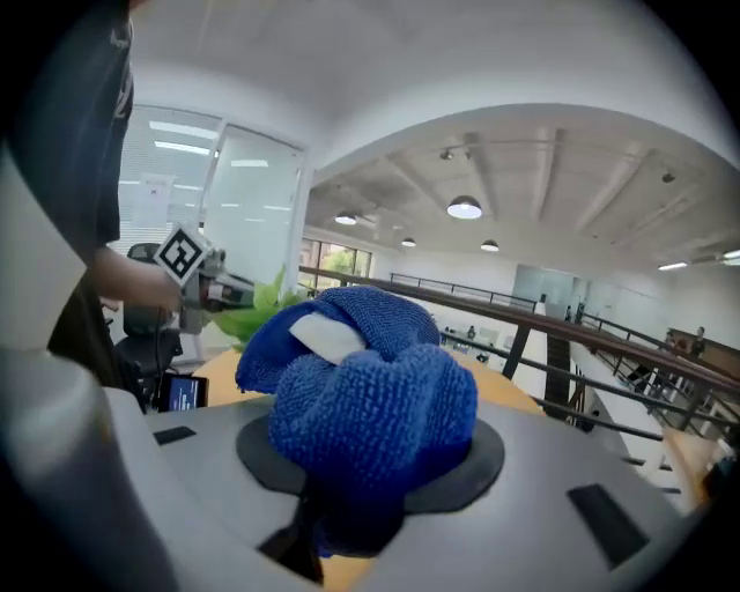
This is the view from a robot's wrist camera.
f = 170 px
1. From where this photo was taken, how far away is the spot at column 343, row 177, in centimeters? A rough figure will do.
396 centimeters
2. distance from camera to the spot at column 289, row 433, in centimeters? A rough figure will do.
7 centimeters
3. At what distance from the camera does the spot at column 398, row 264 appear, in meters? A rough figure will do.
7.72 meters
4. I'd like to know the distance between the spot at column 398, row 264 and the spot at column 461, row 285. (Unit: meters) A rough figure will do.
2.93 meters
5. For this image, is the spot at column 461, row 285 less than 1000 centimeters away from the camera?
yes
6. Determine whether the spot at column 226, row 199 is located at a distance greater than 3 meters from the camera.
no
